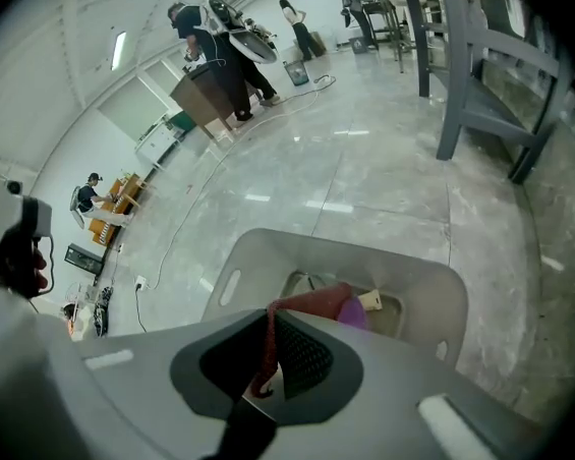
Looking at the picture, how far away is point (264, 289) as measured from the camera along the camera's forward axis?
39.7 centimetres

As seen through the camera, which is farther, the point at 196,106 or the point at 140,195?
the point at 140,195

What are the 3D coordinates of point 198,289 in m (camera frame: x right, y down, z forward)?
(-0.386, 0.263, 0.581)

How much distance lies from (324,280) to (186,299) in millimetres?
617

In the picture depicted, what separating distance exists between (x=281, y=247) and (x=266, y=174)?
536 millimetres

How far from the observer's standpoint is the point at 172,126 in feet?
10.730

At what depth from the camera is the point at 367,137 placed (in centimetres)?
60.5

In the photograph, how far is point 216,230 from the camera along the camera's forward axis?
713 mm

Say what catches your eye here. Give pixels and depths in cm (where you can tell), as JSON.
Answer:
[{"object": "cream cloth", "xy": [371, 300], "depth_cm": 33.3}, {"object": "red towel", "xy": [319, 300]}, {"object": "purple towel", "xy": [351, 313]}]

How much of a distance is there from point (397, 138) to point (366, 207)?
0.395 meters

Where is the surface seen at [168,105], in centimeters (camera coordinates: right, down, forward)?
(-347.1, -384.5, 306.1)

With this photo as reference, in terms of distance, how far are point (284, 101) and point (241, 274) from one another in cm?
168.4

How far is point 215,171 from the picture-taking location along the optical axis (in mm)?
1068

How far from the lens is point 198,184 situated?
109.7cm

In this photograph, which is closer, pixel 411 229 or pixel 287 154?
pixel 411 229

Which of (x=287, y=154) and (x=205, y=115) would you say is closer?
(x=287, y=154)

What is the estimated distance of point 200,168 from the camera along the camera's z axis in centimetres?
127.2

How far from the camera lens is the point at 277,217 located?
0.592 meters
